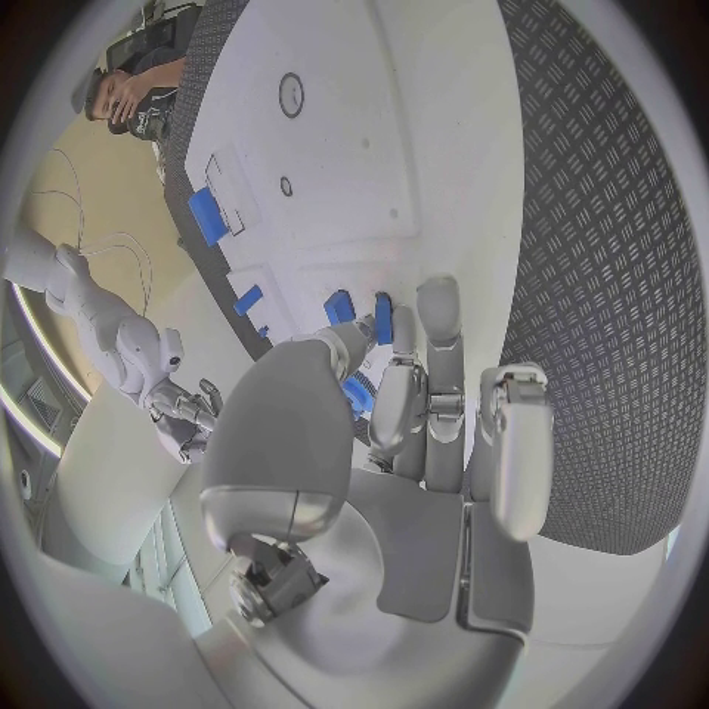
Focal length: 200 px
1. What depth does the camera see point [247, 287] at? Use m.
0.263 m.
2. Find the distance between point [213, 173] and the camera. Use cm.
13.8 cm.
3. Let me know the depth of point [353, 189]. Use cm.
9.9 cm.
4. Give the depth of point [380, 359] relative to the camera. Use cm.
18.2 cm.
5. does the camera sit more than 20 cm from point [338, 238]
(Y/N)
N.
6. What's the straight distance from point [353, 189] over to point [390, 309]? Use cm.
6.3 cm.
